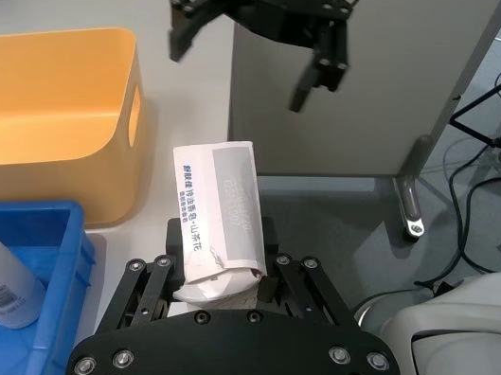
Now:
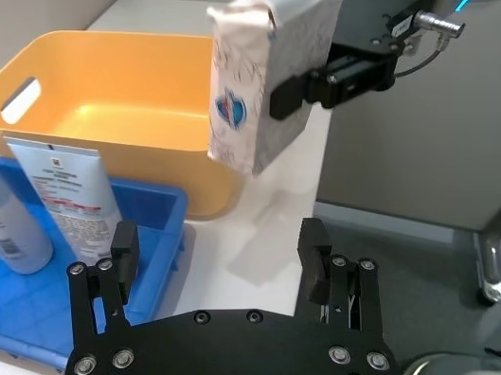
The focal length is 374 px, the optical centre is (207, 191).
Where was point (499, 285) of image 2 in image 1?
[419, 221]
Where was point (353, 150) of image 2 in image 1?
[270, 120]
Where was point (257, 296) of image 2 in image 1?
hidden
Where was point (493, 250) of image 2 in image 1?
[410, 190]
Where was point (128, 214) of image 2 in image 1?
[24, 238]
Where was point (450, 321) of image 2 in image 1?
[384, 263]
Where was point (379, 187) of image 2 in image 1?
[301, 152]
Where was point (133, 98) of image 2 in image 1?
[17, 108]
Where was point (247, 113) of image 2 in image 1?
moved
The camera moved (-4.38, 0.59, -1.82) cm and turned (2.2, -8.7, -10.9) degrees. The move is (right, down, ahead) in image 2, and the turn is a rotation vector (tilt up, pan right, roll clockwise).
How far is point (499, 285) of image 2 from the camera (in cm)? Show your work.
Match in image 1: (419, 221)
Lens distortion: too large to triangulate
Depth by eye: about 109.4 cm
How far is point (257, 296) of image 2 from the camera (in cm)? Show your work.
Match in image 1: hidden, so can't triangulate
Depth by eye: about 37.3 cm
